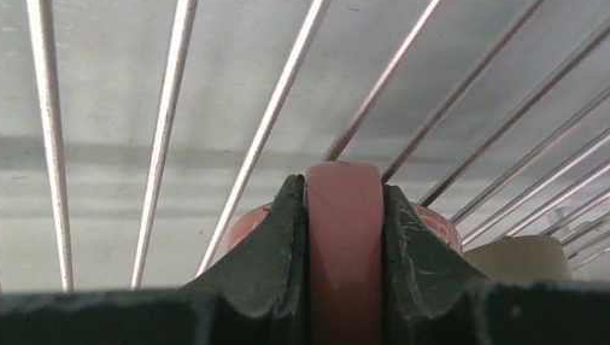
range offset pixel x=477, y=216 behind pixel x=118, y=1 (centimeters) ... 18.9
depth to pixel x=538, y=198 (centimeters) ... 32.4
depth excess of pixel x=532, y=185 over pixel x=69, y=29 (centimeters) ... 15.5
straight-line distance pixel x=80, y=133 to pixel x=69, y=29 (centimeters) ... 5.3
